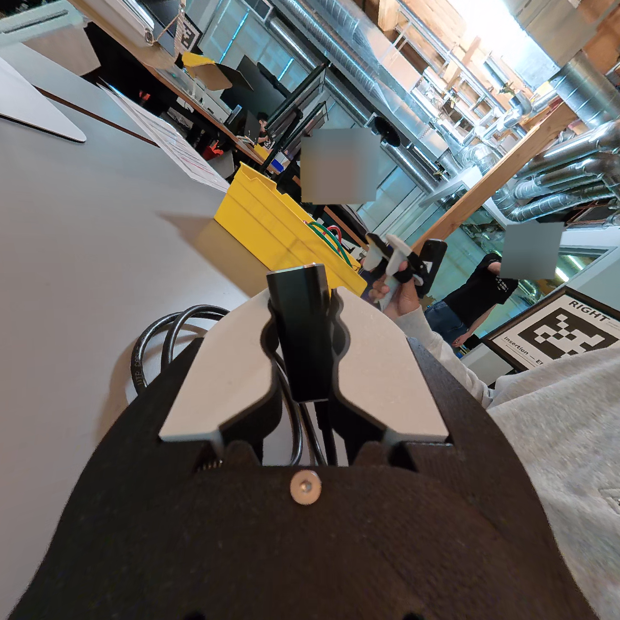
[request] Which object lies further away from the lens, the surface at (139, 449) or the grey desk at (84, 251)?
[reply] the grey desk at (84, 251)
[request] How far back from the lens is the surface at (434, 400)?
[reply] 7.1 cm
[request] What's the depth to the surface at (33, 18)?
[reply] 25.9 cm
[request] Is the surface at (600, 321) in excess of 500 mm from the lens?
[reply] yes
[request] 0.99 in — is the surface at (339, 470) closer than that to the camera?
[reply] no
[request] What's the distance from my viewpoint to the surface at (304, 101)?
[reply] 111.8 cm
